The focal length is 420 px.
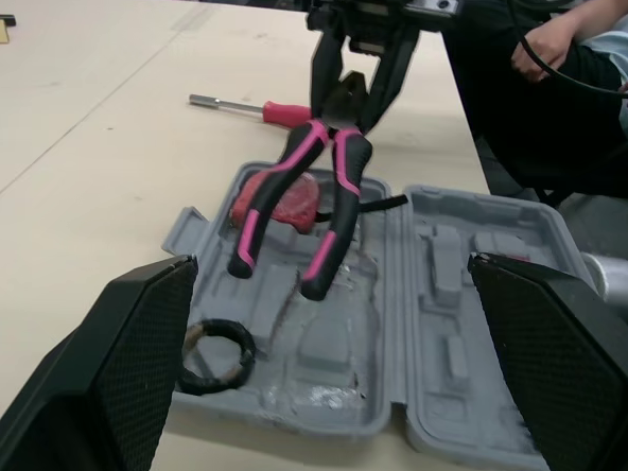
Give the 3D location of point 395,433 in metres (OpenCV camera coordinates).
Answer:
(0.040, 0.098, 0.206)

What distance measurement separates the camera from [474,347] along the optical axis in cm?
23.6

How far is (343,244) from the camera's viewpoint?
193 millimetres

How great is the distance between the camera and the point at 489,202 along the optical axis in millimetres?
318

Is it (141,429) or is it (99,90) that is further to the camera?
(99,90)

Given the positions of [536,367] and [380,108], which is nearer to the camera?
[536,367]

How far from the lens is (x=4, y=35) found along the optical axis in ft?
1.780

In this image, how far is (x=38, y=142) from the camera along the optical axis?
0.372m

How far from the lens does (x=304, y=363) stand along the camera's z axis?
224 mm

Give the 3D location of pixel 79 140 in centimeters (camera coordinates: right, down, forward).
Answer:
(-22.1, -8.9, 38.0)

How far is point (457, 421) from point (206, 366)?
129 mm

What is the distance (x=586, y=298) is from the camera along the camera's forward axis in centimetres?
7.1

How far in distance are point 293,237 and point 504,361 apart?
0.669 feet

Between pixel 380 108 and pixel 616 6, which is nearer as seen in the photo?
pixel 380 108

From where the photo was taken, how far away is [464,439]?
0.197 meters

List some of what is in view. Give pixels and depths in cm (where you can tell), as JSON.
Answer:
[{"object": "black tape roll", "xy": [215, 356], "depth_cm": 21.8}, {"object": "seated person", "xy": [580, 41], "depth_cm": 87.9}, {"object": "red-handled screwdriver", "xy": [249, 107], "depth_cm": 43.6}, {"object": "red tape measure", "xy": [281, 203]}]

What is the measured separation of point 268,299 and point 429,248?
11.5 cm

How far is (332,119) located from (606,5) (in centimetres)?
94.0
